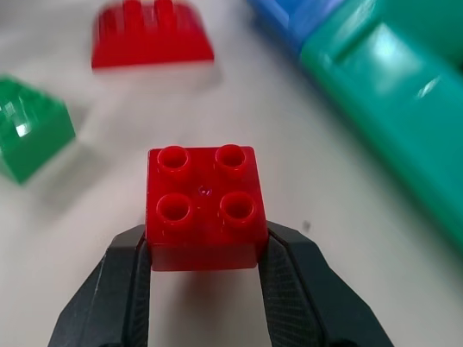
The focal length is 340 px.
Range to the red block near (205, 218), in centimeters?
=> 8.7cm.
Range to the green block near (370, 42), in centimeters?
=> 11.7cm.
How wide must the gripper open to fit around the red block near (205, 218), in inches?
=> 1.2in.
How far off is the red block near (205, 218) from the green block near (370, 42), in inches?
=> 3.5in.
